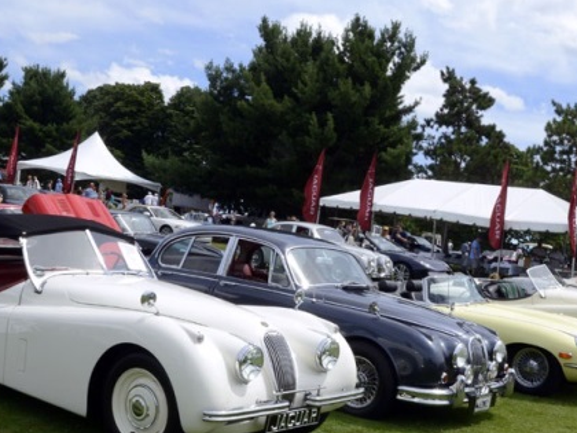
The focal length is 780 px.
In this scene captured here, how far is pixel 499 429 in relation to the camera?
7.21 meters

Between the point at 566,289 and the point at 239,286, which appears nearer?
the point at 239,286

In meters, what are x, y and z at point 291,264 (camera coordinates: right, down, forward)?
(0.04, 0.49, 7.85)

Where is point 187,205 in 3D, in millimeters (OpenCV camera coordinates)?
(-6963, -741, 53950)

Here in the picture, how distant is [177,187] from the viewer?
46785mm

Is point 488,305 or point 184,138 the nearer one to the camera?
point 488,305

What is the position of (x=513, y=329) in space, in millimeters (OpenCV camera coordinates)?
(2671, 1339, 9098)

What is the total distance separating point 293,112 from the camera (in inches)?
1603

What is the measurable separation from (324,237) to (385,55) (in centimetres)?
2345

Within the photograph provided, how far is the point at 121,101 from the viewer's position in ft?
255

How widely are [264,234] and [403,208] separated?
19372mm

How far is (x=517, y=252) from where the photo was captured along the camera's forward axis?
30642mm

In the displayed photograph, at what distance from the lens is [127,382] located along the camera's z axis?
5.27m

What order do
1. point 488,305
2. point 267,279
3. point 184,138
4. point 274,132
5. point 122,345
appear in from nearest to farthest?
1. point 122,345
2. point 267,279
3. point 488,305
4. point 274,132
5. point 184,138

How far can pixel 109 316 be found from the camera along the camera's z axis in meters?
5.38

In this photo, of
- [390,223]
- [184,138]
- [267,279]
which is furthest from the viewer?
[184,138]

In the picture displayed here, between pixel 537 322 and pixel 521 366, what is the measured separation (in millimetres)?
564

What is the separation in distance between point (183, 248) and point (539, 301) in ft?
19.7

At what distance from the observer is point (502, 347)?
7.65 m

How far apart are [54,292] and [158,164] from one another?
4211 cm

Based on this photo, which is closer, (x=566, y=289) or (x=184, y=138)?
(x=566, y=289)

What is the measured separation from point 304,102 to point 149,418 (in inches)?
1432

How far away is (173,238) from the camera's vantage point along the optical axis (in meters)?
8.90
